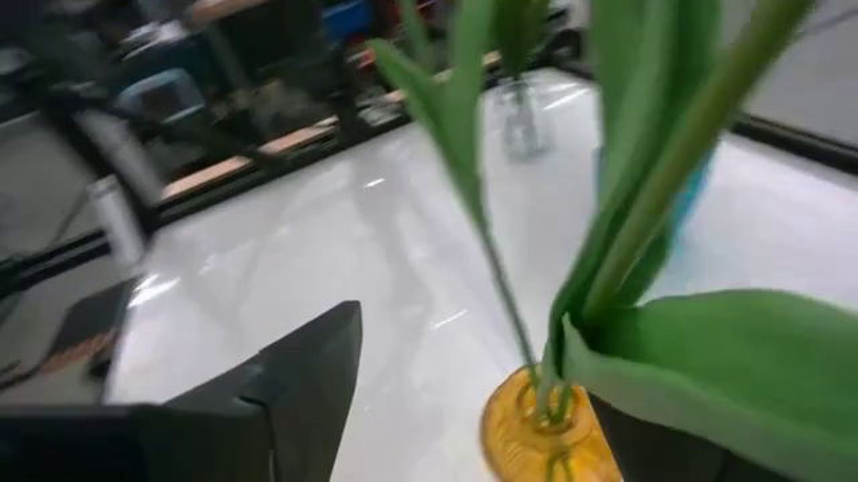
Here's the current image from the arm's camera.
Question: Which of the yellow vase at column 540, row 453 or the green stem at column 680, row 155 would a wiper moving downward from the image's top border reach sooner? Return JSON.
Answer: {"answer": "the green stem"}

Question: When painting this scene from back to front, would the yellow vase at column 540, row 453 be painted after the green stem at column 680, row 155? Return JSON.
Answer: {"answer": "no"}

